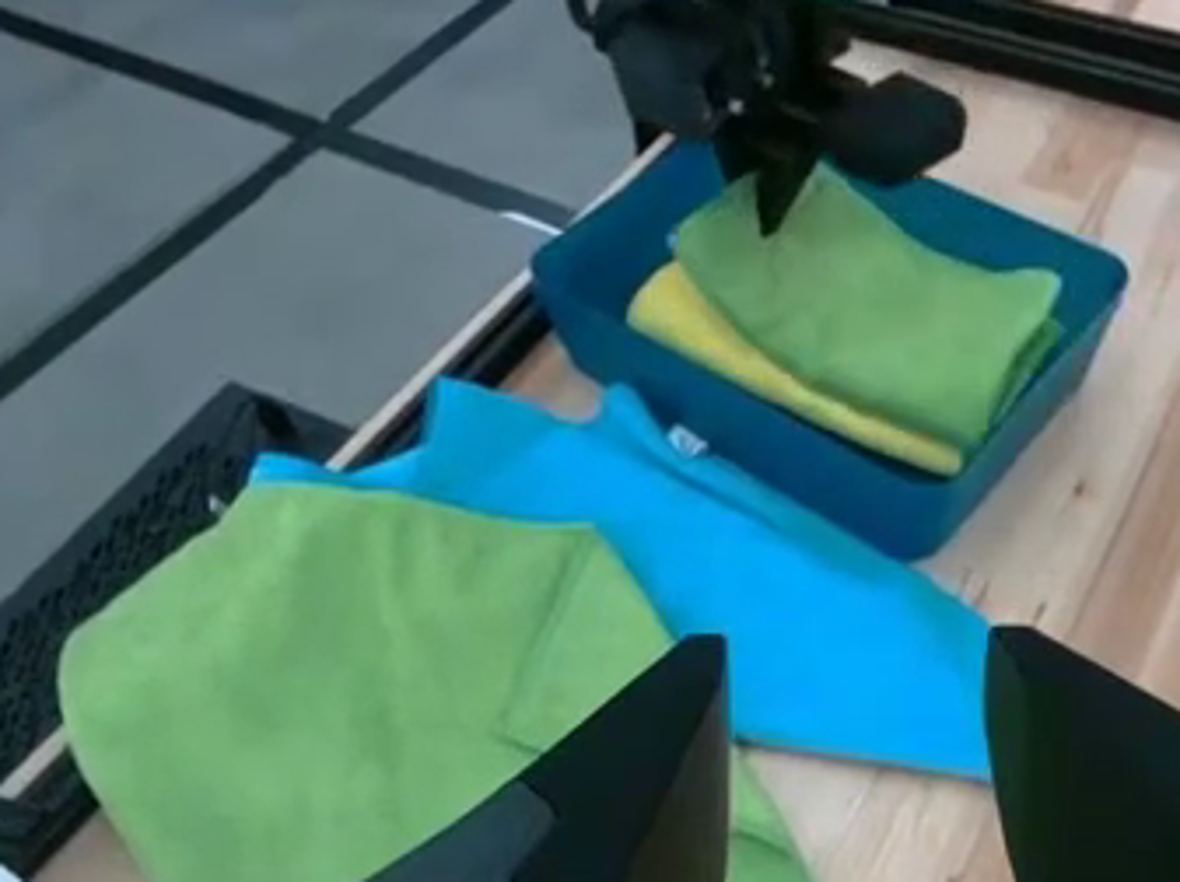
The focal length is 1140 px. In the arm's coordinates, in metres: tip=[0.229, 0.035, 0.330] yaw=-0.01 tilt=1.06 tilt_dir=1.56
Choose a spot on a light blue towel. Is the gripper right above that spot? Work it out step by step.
Light blue towel: at (856, 645)
Spot straight below the gripper: below the picture
Gap right in the picture ≈ 0.037 m
Gap up in the picture ≈ 0.210 m
Picture right, in the arm's axes = (cos(yaw), sin(yaw)) = (cos(-0.01), sin(-0.01)) = (1.000, -0.010)
Picture up, in the arm's axes = (-sin(yaw), cos(yaw)) = (0.010, 1.000)
Move = gap right * picture right + gap up * picture up = 0.037 * (1.000, -0.010) + 0.210 * (0.010, 1.000) = (0.039, 0.210) m
Goal = tip + move = (0.229, 0.035) + (0.039, 0.210) = (0.268, 0.245) m
Distance to move = sqrt(0.039^2 + 0.210^2) = 0.214 m
Lined up (within 0.02 m)? 0.214 >= 0.02, so no
